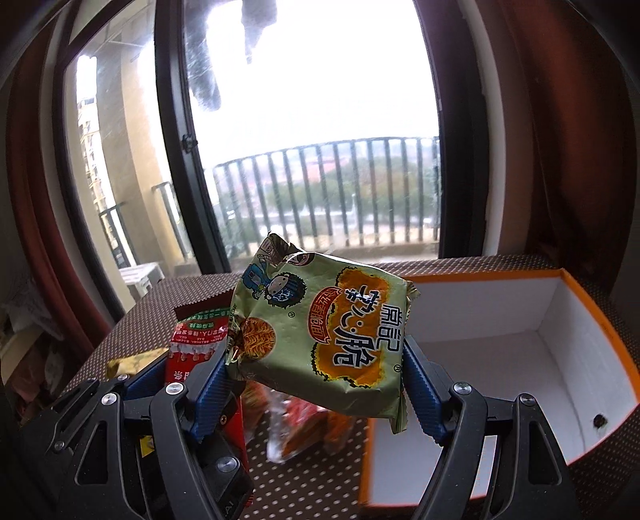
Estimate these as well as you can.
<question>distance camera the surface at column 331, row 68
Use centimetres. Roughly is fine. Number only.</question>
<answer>44</answer>
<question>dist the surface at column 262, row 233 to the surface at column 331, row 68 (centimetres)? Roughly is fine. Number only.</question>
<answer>50</answer>
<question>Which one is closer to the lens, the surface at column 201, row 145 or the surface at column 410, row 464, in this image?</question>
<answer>surface at column 410, row 464</answer>
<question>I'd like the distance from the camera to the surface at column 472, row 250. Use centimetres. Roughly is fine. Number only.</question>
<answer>57</answer>
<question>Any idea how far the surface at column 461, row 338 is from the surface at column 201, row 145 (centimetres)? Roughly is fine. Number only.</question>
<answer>75</answer>
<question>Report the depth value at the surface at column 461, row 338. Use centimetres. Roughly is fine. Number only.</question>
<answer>29</answer>
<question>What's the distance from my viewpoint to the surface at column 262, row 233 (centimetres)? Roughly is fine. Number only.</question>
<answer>72</answer>
